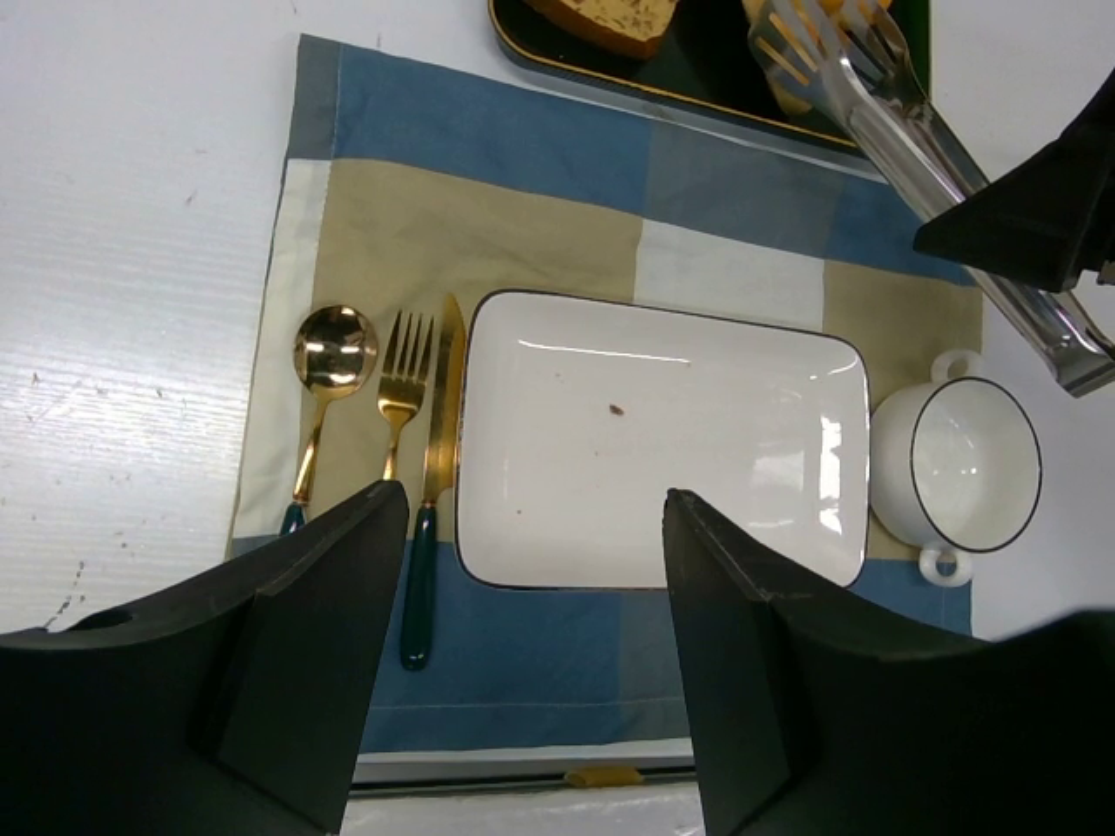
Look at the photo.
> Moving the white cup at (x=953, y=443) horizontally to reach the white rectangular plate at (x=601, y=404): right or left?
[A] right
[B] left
B
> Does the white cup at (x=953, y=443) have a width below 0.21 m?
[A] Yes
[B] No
A
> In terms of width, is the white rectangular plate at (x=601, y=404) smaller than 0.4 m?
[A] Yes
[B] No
A
